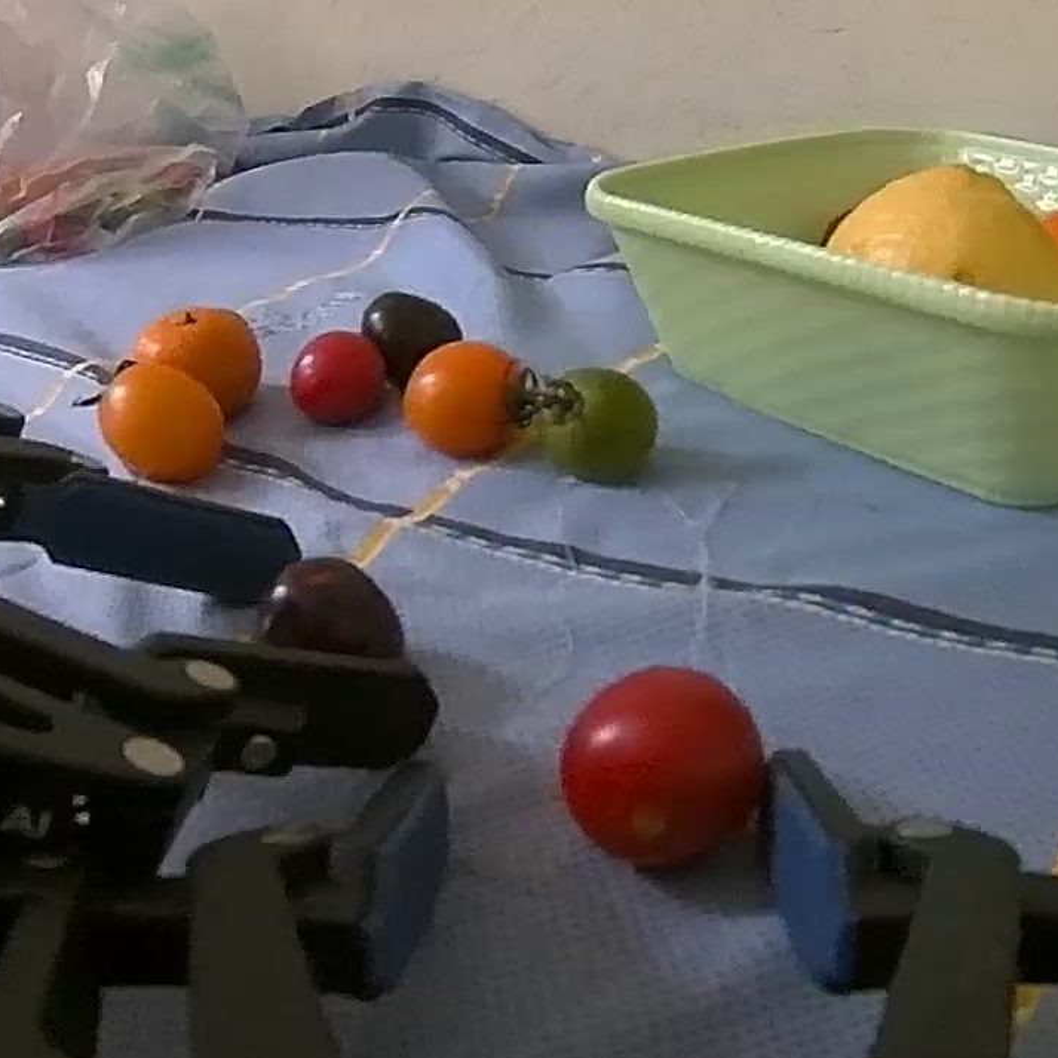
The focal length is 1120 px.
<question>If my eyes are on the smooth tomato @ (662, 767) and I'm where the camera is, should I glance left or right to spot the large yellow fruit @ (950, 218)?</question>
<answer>right</answer>
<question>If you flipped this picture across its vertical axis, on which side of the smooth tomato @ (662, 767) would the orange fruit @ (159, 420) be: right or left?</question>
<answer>right</answer>
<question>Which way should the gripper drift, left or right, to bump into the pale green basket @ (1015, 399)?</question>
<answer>right</answer>
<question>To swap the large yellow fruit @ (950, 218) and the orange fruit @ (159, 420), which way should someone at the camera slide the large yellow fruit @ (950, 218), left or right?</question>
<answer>left</answer>
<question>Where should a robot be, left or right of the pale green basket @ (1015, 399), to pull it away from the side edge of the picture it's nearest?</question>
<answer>left</answer>
